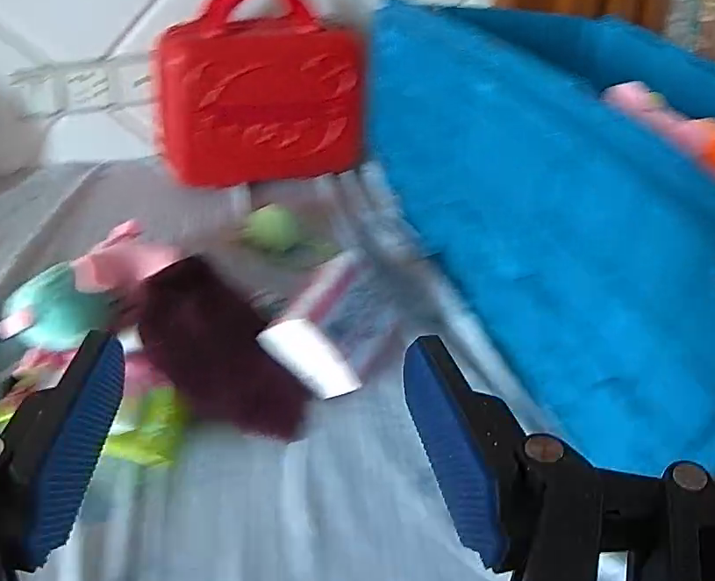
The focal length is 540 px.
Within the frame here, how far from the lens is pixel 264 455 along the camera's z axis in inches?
17.75

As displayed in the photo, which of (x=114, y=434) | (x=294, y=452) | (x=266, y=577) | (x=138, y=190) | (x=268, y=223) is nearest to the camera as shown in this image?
(x=266, y=577)

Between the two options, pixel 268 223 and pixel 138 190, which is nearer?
pixel 268 223

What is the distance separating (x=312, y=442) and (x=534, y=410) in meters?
0.21

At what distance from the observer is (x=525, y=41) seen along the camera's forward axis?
0.68 m

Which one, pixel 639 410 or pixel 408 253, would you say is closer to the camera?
pixel 639 410

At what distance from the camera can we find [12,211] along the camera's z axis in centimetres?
66.8

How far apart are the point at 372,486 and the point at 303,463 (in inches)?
2.44

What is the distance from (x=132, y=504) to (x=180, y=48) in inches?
21.33

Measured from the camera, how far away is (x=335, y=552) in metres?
0.39

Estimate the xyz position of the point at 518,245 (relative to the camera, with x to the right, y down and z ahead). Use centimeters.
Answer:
(13.3, -3.3, 42.9)

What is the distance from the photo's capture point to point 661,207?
11.12 inches

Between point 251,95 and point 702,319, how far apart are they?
60.7 cm

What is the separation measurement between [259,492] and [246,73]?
518 mm

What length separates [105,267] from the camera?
0.48 m

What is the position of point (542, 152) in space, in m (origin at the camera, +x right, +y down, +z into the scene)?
(0.140, -0.096, 0.374)

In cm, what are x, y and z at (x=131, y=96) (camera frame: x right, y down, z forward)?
(-35.4, -30.2, 75.7)

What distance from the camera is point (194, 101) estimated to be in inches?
25.70

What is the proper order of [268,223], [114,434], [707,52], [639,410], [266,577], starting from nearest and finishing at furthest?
[639,410] → [266,577] → [114,434] → [268,223] → [707,52]

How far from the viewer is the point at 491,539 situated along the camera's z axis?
0.259ft

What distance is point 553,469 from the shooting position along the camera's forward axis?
0.270 ft

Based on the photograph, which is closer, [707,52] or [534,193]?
[534,193]

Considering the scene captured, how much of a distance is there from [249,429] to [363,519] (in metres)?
0.13
